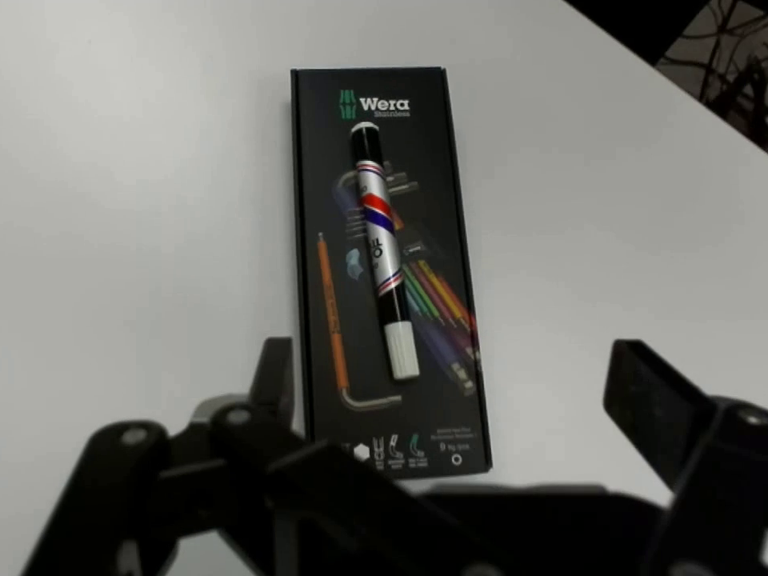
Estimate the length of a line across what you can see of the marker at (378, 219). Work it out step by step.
Real size: about 14.9 cm
Endpoints: (362, 123), (405, 378)
Apparent size = sqrt((405 - 362)^2 + (378 - 123)^2) = 259 px
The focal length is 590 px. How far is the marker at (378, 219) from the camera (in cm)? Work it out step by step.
Depth = focal length * real size / apparent size = 590 * 14.9 / 259 = 33.9 cm
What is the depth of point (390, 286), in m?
0.318
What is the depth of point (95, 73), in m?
0.382
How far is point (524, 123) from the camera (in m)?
0.396
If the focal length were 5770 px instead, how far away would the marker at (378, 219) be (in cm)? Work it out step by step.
Depth = focal length * real size / apparent size = 5770 * 14.9 / 259 = 331.9 cm
